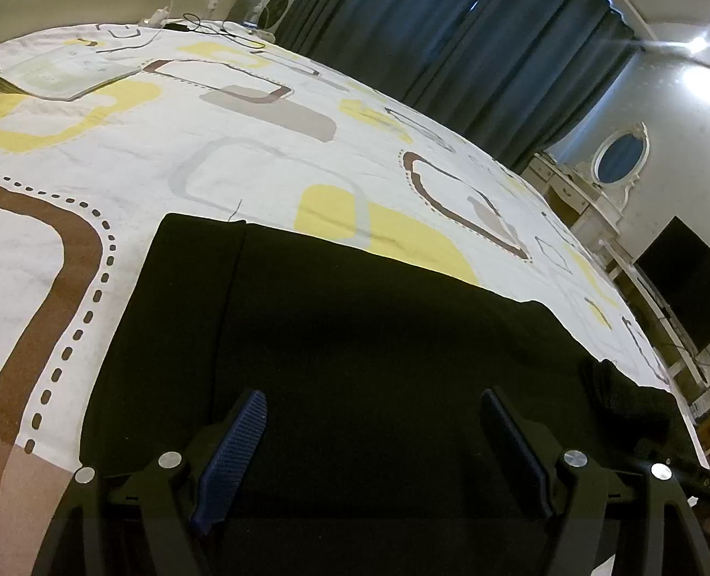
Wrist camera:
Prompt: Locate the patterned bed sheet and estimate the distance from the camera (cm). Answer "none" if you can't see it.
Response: <165, 159>, 21.6 cm

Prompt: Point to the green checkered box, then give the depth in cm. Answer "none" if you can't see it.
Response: none

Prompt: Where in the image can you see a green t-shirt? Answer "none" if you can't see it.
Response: none

